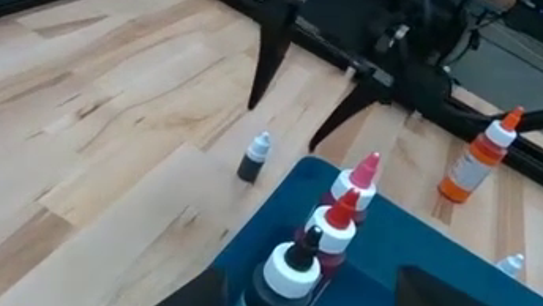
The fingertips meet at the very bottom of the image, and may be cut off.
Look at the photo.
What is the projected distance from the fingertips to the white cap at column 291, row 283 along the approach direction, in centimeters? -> Around 13.6 centimeters forward.
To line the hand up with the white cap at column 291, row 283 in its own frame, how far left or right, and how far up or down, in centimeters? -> You'd move 0.1 centimeters right and 7.2 centimeters down.
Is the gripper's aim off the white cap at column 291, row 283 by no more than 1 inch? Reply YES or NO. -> NO
